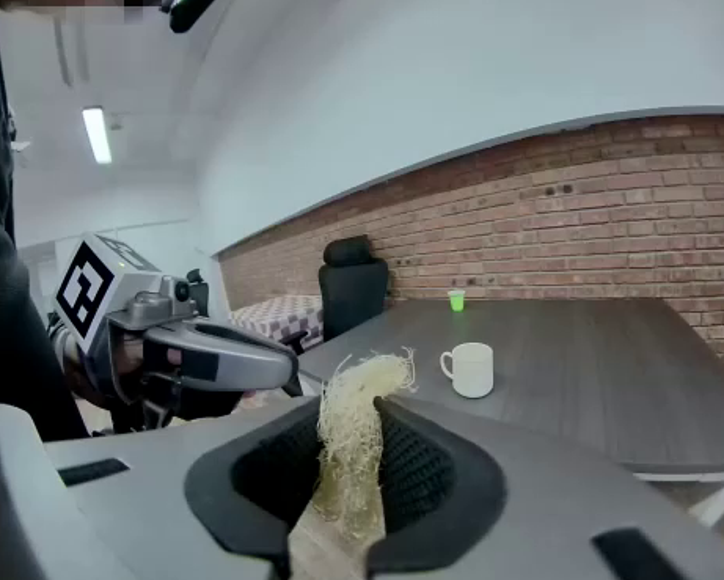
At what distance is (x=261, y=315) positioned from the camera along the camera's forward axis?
159.4 centimetres

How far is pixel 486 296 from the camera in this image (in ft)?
3.671

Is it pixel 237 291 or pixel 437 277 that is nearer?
pixel 437 277

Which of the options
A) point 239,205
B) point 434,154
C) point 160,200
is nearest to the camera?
point 434,154

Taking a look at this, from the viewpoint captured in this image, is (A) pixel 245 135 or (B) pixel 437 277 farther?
(A) pixel 245 135

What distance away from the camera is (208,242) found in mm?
3417

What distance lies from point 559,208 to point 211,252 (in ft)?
13.718

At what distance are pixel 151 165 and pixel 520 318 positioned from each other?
496.8cm

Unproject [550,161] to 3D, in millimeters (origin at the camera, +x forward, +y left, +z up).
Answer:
(784, -804, 529)

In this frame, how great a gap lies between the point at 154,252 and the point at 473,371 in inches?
172.95

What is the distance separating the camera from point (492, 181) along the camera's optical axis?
0.966 metres

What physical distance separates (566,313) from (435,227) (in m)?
0.726

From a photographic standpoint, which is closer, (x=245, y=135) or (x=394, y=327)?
(x=394, y=327)

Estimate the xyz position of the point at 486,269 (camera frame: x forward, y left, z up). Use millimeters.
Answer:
(1090, -603, 95)

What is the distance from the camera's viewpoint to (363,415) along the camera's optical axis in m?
0.096

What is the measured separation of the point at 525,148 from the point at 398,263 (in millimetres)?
888

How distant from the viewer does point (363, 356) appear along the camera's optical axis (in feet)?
2.564

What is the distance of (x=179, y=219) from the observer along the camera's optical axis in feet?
10.606

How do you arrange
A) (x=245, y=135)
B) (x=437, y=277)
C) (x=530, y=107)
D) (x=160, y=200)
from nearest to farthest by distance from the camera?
1. (x=530, y=107)
2. (x=437, y=277)
3. (x=245, y=135)
4. (x=160, y=200)

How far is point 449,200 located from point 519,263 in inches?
17.65

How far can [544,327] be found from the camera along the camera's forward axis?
70.5 cm

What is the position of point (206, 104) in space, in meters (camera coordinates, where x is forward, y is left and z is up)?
(2.092, 1.882, 2.266)

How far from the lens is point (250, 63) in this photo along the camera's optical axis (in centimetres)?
164.9
